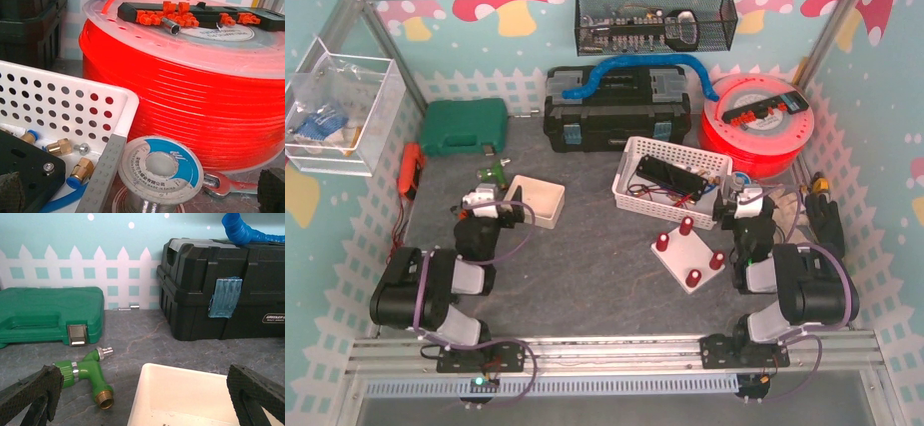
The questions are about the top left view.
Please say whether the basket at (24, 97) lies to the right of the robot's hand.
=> no
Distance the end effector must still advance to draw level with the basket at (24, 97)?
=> 154 millimeters
